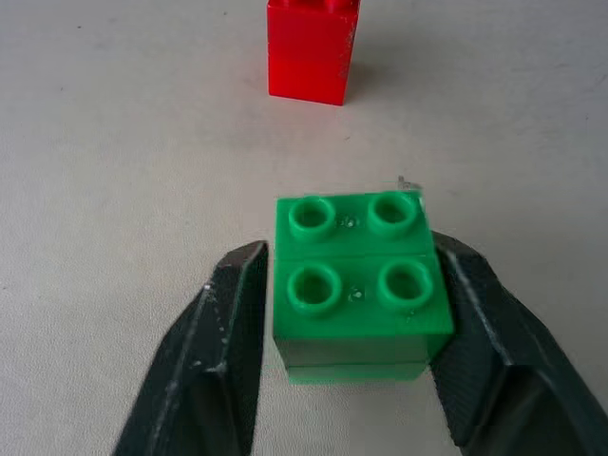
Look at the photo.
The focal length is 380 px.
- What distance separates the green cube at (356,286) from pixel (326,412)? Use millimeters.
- around 34 millimeters
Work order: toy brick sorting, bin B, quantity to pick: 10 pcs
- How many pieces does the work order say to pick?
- The work order says to pick 10 pcs.
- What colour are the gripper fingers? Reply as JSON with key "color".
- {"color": "black"}
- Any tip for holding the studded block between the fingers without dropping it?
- Grip it squarely on two opposite flat sides with light, even pressure so it doesn't twist or slip.
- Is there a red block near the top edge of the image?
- Yes, a red block is partly visible at the top edge.
